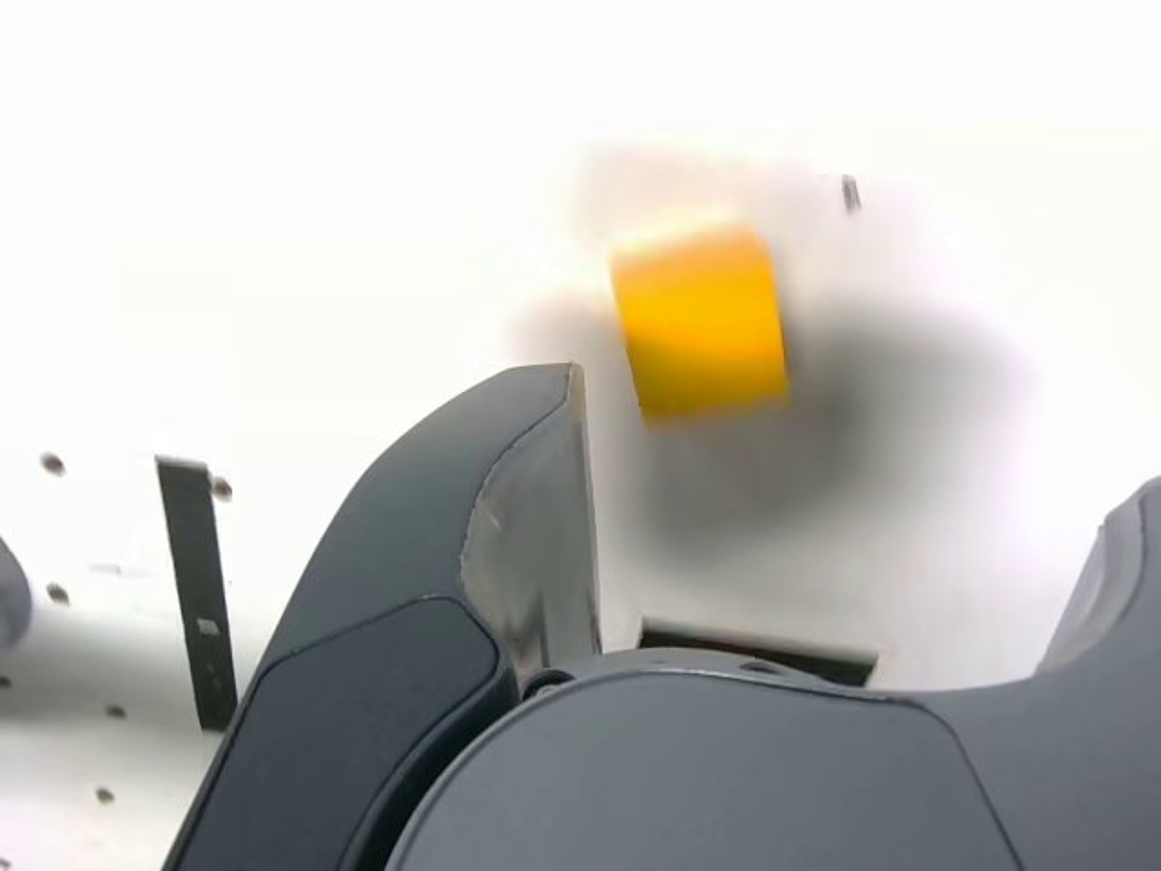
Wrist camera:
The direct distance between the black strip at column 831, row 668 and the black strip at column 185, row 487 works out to 10 inches.
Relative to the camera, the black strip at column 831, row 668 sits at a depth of 11 inches.
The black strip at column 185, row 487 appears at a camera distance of 10 inches.
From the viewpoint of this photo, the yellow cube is 7 inches away.
